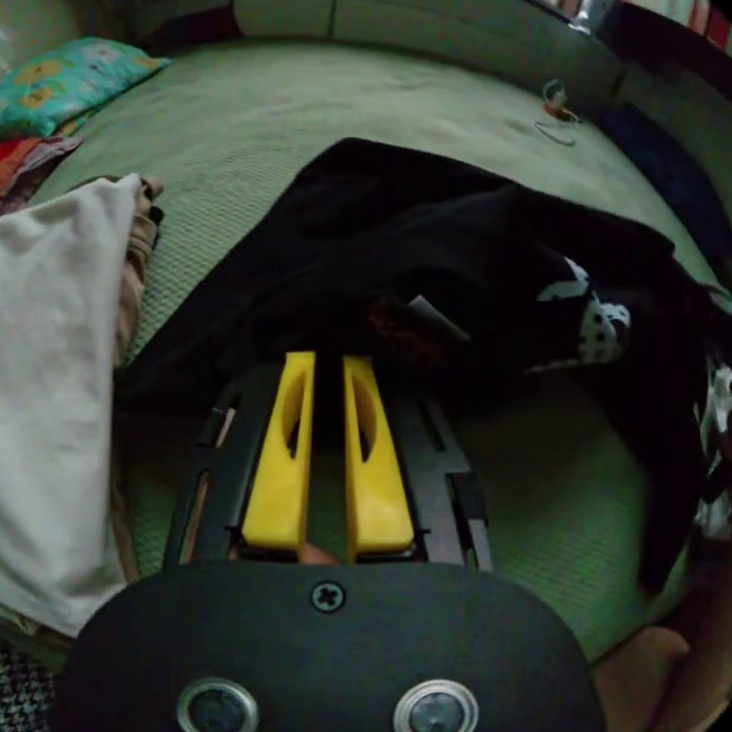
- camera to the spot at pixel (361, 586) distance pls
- About 47 mm
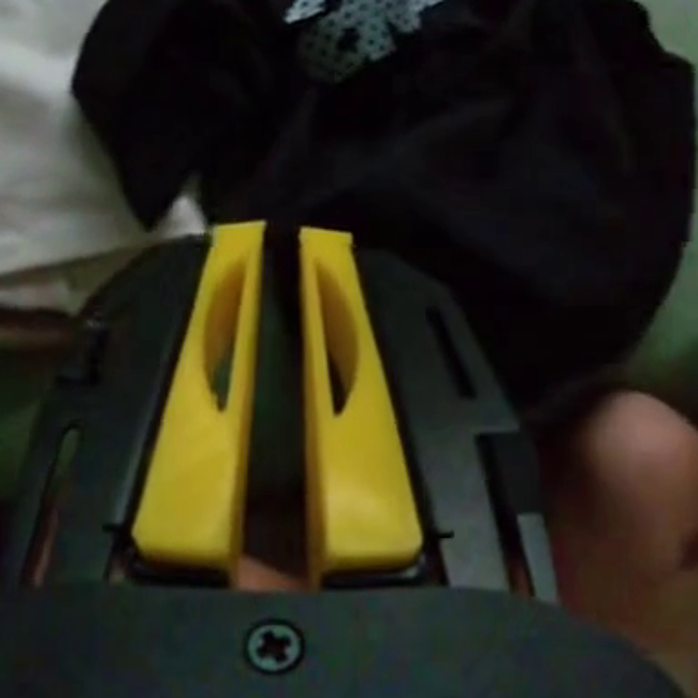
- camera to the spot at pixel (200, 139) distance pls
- About 307 mm
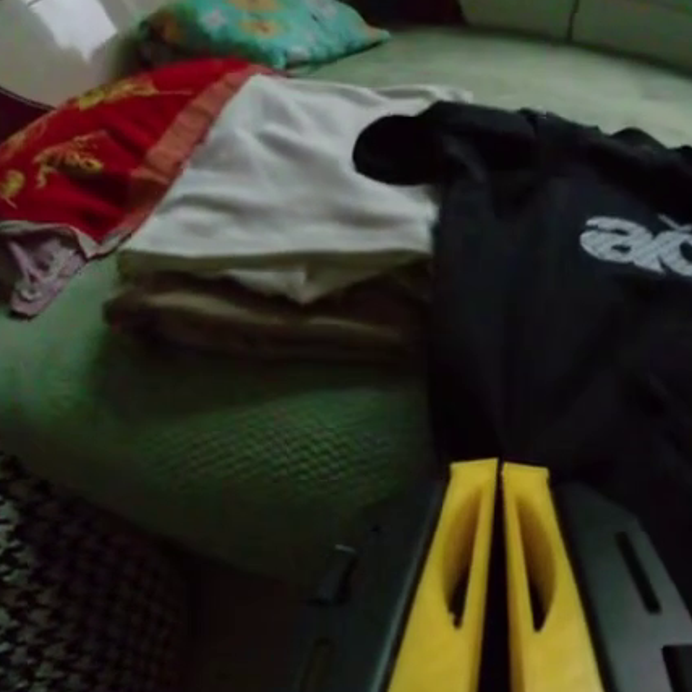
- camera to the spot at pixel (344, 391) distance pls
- About 340 mm
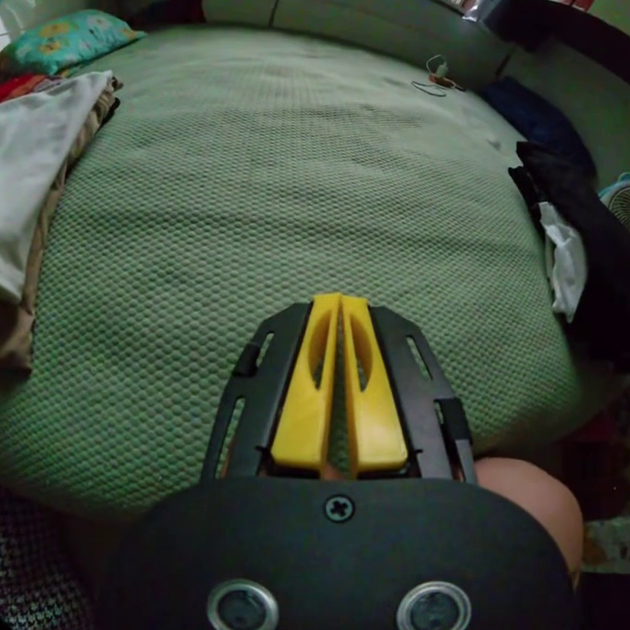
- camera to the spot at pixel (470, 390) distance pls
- About 206 mm
